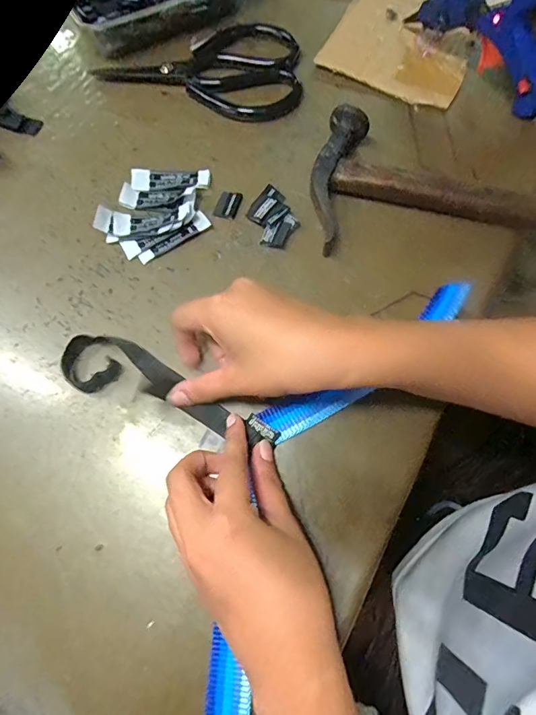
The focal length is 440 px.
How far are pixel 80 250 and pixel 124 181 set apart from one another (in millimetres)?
71

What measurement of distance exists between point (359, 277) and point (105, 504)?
239mm

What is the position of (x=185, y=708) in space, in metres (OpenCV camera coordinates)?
(-0.047, 0.200, 0.252)

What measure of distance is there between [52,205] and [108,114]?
4.03 inches

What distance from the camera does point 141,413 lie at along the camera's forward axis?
0.310m

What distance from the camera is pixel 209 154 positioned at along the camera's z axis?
378mm

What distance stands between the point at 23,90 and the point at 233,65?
19.2cm

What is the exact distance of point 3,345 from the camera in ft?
1.061

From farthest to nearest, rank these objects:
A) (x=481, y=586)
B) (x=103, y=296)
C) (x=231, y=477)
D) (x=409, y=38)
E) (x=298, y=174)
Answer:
(x=409, y=38) > (x=298, y=174) > (x=103, y=296) > (x=481, y=586) > (x=231, y=477)

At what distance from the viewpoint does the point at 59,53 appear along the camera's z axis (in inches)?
16.49

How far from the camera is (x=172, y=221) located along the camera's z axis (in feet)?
1.127

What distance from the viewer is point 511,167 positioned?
1.217 feet

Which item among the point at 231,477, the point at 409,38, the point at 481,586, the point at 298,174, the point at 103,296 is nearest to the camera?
the point at 231,477

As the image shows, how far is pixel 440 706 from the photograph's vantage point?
0.261 m

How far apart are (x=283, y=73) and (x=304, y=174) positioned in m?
0.107

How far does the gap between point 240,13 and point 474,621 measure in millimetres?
538

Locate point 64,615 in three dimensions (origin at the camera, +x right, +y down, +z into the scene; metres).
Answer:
(-0.122, 0.155, 0.266)

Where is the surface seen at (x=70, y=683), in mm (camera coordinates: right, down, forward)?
(-113, 187, 254)

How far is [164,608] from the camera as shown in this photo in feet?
0.882

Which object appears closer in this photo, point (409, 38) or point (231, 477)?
point (231, 477)

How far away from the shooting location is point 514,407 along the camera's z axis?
27.2cm

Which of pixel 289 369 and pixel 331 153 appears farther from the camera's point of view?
pixel 331 153

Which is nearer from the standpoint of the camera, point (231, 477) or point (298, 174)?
point (231, 477)
